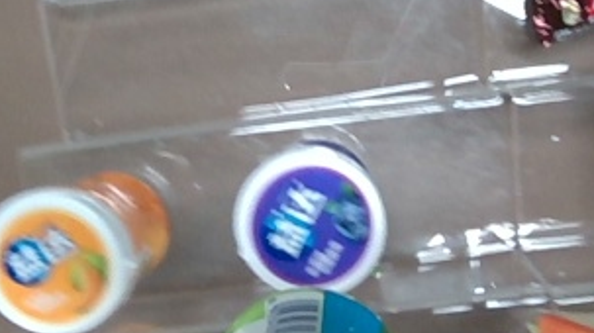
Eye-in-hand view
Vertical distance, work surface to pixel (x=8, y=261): 17 cm.
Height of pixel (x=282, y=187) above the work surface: 17 cm.
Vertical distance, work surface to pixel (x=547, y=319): 16 cm.
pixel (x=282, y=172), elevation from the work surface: 17 cm.
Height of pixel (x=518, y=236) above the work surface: 0 cm.
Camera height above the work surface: 45 cm.
